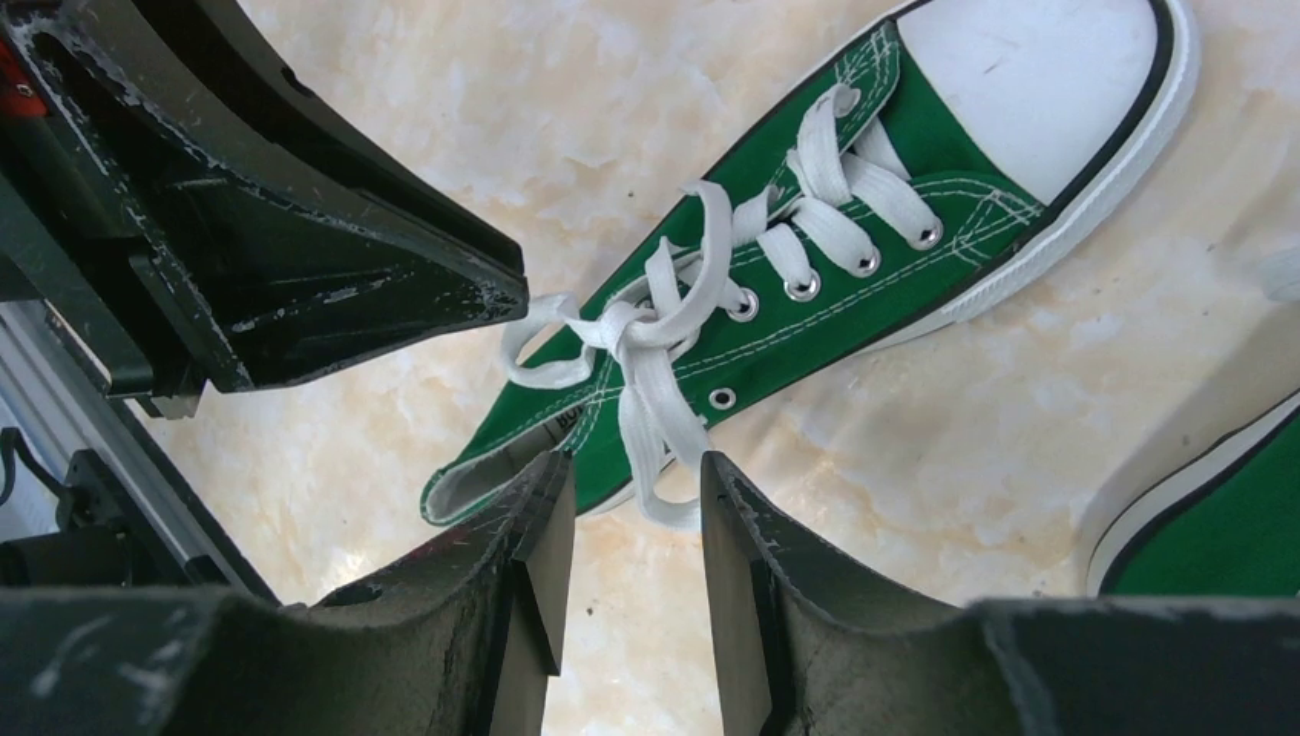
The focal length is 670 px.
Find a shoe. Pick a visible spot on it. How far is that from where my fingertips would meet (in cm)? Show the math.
Where the fingertips would meet: at (632, 464), depth ≈ 14.9 cm
Shoe: at (968, 137), depth ≈ 17.2 cm
Ahead = object depth − fingertip depth = 17.2 − 14.9 = 2.3 cm
Right of the fingertips ≈ 8.7 cm
Down from the fingertips ≈ -8.2 cm
Total distance = √(ahead² + right² + down²) = √(2.3² + 8.7² + (-8.2)²) = 12.2 cm
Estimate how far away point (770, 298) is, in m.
0.186
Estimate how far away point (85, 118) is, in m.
0.125
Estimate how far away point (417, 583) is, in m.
0.076
